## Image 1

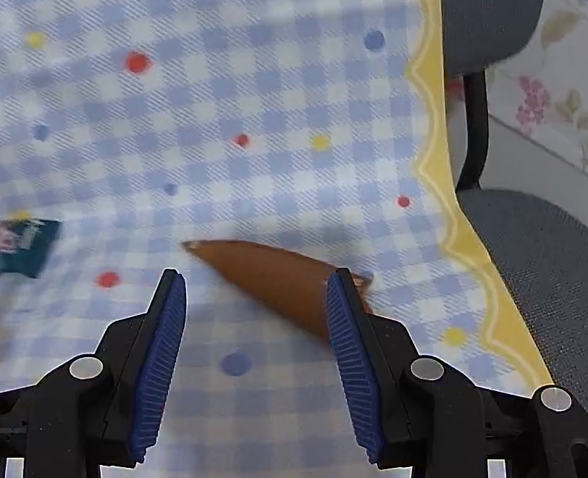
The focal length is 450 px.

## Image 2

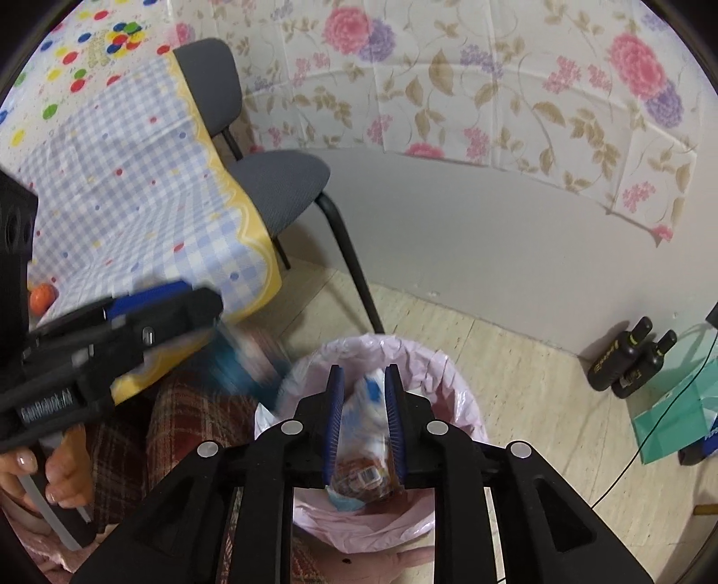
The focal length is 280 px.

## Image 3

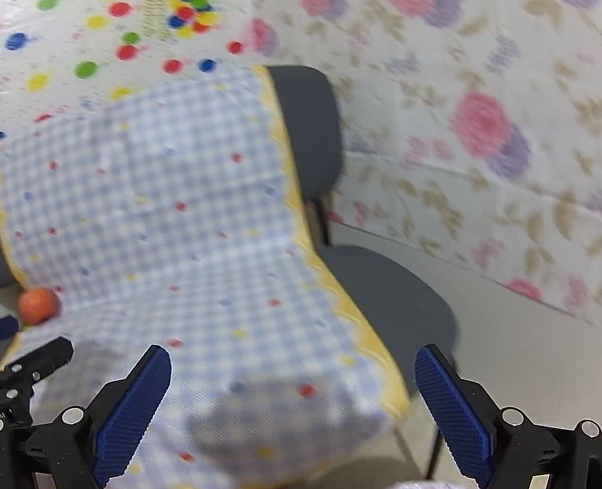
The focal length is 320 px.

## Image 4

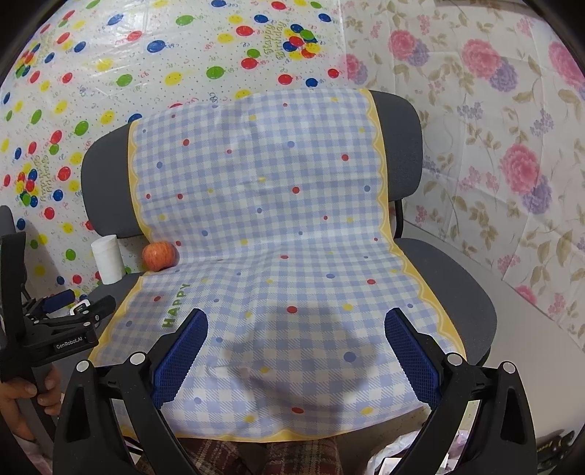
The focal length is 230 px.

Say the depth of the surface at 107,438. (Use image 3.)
58 mm
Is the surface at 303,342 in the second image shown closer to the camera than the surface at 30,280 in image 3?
Nope
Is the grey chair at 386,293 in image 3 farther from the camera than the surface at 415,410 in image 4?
Yep
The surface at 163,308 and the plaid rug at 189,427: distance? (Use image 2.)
247 mm
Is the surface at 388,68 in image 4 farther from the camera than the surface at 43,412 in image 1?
Yep
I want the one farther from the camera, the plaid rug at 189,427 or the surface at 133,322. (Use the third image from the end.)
The plaid rug at 189,427
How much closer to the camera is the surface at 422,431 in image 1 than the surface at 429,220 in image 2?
495 mm
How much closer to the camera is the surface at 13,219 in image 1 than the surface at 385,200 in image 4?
180 mm
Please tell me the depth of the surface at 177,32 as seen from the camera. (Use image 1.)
254 mm
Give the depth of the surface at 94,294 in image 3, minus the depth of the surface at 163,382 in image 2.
214 mm
